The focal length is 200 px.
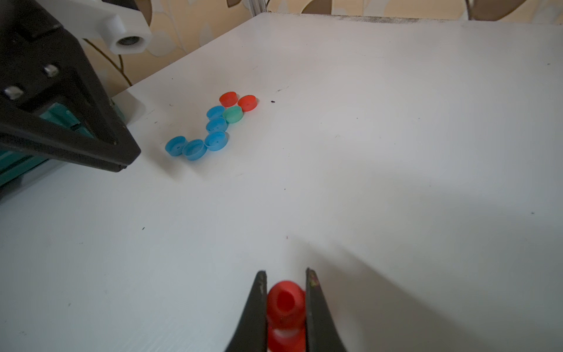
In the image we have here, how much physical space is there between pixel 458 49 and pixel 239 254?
376mm

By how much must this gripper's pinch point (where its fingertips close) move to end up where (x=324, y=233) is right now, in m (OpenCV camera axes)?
(0.030, -0.007, 0.059)

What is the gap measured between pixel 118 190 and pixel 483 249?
33.7 centimetres

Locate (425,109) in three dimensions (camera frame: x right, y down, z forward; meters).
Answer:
(0.153, -0.065, 0.218)

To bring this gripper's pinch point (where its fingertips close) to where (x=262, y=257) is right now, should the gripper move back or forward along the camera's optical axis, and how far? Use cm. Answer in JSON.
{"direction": "forward", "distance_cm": 5.6}

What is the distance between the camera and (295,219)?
165mm

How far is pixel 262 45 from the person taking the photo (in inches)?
16.44

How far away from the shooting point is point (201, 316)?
0.441 feet

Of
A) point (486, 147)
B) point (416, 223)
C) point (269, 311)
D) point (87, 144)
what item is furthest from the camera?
point (486, 147)

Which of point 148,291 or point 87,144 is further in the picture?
point 148,291

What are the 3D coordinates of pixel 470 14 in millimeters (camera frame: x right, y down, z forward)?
(300, -241, 320)

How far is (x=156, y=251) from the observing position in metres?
0.17

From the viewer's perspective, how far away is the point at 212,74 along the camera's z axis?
0.38m

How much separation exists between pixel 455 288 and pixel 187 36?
646 millimetres

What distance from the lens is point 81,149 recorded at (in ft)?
0.40

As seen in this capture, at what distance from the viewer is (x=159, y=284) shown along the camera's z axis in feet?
0.50

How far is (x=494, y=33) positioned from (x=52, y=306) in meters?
0.58

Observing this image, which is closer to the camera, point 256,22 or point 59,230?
point 59,230

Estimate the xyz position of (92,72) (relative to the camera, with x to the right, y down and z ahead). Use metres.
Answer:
(-0.124, -0.059, 0.125)

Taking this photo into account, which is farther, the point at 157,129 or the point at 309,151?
the point at 157,129

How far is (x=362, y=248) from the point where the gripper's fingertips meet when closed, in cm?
7.2

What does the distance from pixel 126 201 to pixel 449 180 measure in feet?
1.02

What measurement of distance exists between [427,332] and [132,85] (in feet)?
1.86

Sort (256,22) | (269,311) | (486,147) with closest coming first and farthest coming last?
(269,311), (486,147), (256,22)

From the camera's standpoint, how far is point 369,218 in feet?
0.51

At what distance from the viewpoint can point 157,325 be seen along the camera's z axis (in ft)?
0.45

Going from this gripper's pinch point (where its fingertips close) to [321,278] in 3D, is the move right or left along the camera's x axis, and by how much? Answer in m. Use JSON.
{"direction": "right", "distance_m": 0.024}
